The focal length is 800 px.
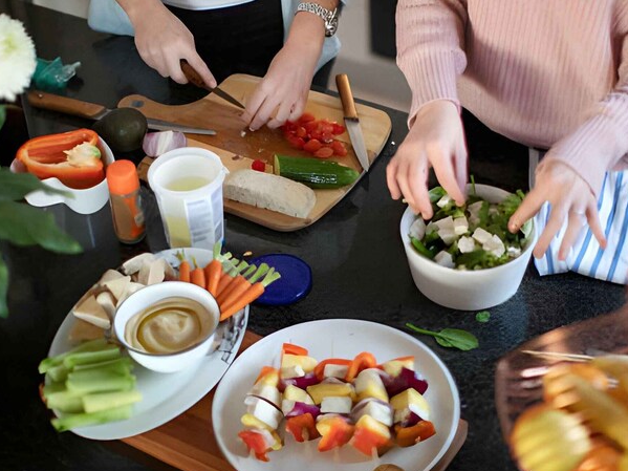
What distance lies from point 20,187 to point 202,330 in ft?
1.01

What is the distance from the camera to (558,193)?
106cm

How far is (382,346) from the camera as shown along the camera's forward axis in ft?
3.65

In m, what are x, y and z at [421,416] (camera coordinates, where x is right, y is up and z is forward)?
(0.13, -0.22, 0.98)

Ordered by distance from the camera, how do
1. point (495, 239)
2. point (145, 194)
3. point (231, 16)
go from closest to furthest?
1. point (495, 239)
2. point (145, 194)
3. point (231, 16)

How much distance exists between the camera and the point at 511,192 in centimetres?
137

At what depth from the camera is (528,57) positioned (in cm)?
131

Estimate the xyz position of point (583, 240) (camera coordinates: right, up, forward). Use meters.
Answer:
(0.41, -0.01, 1.22)

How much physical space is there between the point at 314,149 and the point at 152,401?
0.60 meters

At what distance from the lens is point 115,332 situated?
1.04 meters

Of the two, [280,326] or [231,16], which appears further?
[231,16]

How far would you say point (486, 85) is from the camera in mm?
1407

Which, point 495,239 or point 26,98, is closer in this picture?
point 495,239

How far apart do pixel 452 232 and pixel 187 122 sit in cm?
64

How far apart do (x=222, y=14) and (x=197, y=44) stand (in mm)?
90

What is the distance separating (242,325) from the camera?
3.71 feet

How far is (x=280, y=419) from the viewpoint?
39.2 inches

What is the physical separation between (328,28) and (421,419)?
1.01 meters

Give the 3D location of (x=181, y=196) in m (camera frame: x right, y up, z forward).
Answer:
(-0.20, 0.06, 1.20)

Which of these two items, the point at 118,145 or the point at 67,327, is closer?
the point at 67,327

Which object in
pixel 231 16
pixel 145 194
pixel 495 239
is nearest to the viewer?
pixel 495 239

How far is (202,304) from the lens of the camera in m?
1.09

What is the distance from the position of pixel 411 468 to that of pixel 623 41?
714 millimetres
